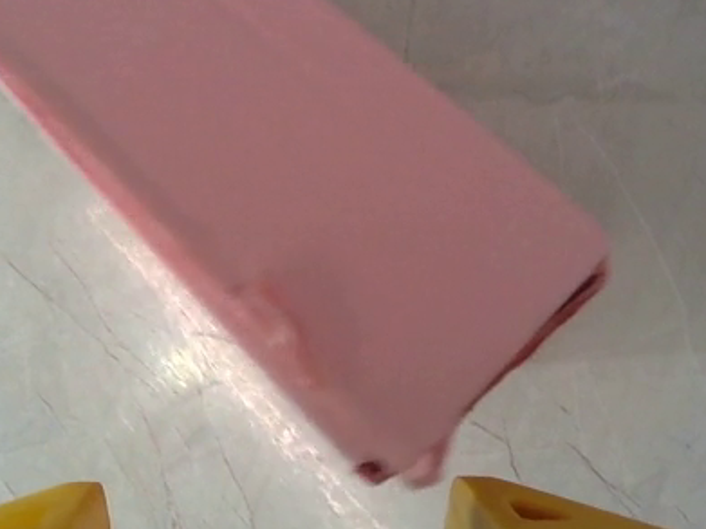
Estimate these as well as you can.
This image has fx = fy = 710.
Query: Of point (x=548, y=38) and point (x=51, y=329), is the latter farther from the camera?
1. Yes
2. No
Result: 1
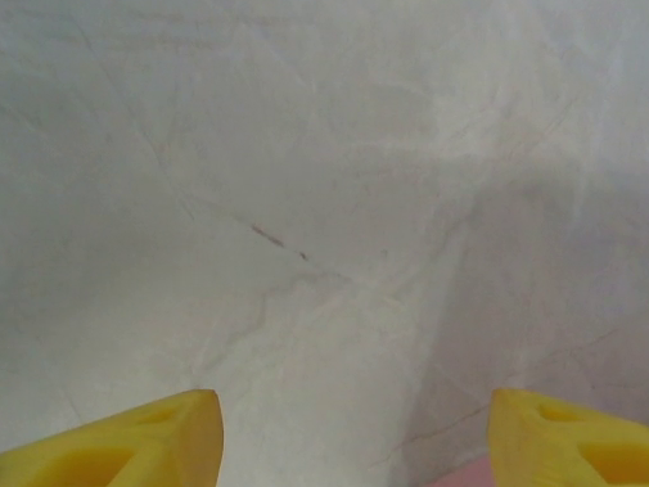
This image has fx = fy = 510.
Query: Of point (x=510, y=396) and point (x=526, y=68), is the latter farther from the camera?
1. Yes
2. No
Result: 1
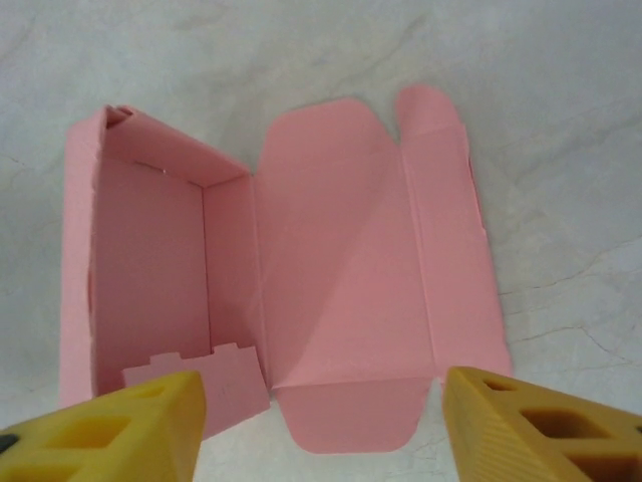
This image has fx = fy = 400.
Query: Of point (x=93, y=169) and point (x=538, y=226), is the latter farther from the camera?
1. No
2. Yes
Result: 2
